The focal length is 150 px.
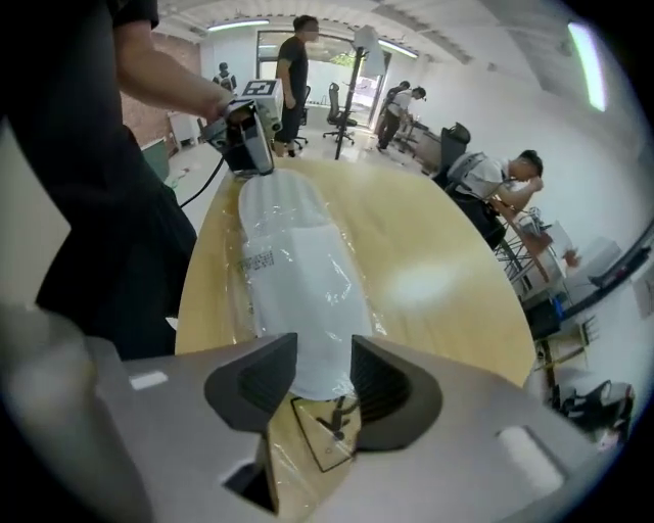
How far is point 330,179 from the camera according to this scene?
0.302 metres

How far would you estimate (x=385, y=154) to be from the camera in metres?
2.684

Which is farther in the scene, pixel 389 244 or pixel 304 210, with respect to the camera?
pixel 389 244

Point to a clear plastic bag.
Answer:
(257, 268)

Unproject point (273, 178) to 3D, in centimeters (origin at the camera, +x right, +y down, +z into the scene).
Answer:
(-7.4, -11.8, 20.1)

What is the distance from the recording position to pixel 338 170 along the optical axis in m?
0.332

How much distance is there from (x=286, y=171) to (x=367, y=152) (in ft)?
10.375

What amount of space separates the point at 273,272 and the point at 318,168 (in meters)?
0.296

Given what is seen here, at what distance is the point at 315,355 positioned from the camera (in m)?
0.113

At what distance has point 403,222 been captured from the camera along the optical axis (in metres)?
0.261

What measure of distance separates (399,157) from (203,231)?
3783mm

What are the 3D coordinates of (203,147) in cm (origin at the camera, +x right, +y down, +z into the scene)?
(-217.9, -202.4, 196.9)

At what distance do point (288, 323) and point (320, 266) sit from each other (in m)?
0.057

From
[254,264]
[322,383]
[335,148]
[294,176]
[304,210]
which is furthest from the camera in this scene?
[335,148]

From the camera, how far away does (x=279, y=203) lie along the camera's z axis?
17.9 centimetres

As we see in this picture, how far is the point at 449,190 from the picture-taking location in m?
1.093

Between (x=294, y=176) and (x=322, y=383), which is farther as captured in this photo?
(x=294, y=176)

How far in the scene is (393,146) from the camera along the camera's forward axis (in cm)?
320.6
